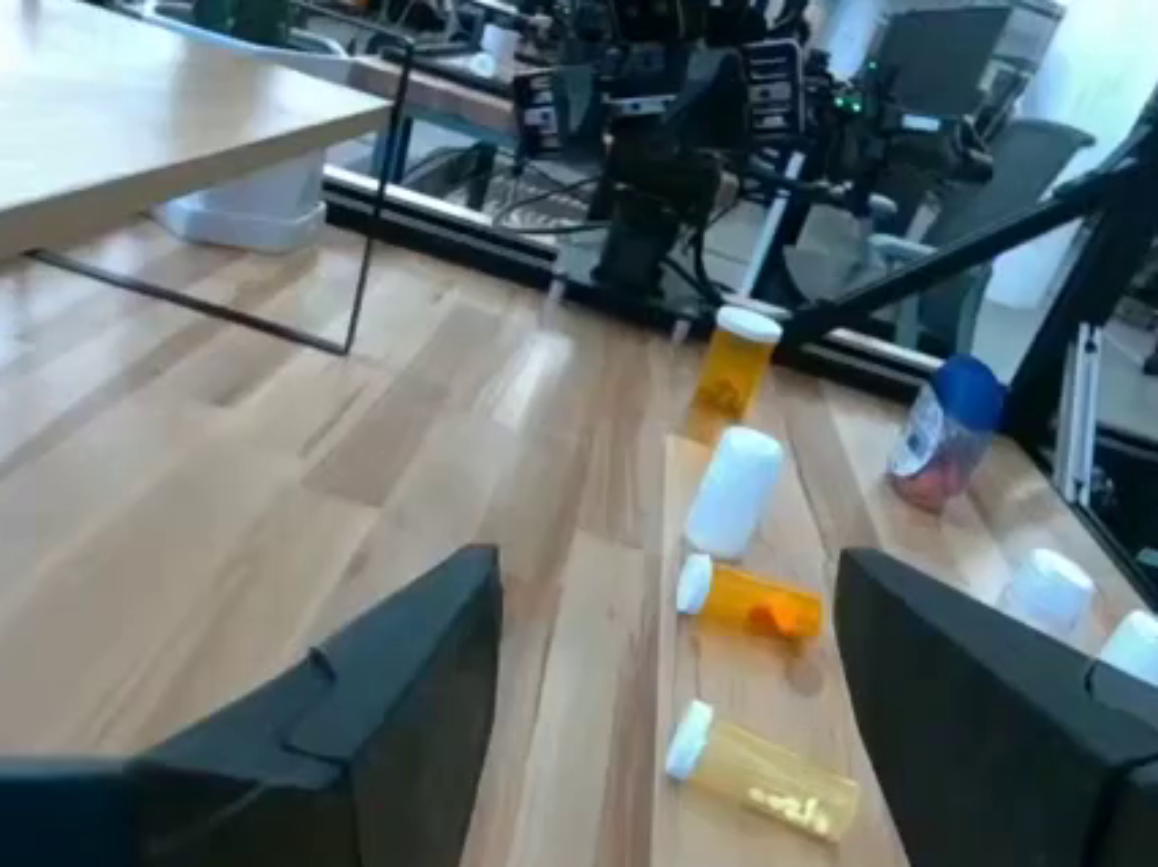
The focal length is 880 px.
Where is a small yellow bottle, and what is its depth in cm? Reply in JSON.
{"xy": [724, 759], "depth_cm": 31.2}
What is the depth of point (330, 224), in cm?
73.5
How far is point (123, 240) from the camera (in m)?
0.579
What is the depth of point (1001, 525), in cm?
59.0
